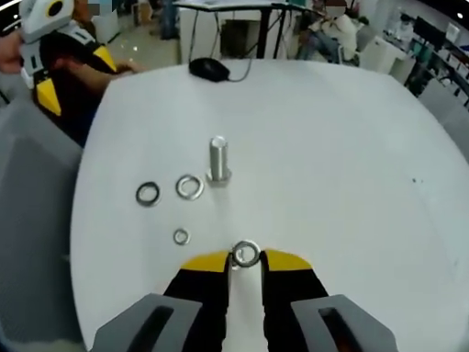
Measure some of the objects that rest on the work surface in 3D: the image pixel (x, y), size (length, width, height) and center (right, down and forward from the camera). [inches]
silver metal bolt: [219, 173], [0.8, 0.8, 2.6], [-0.7, -0.5, 8.8] in

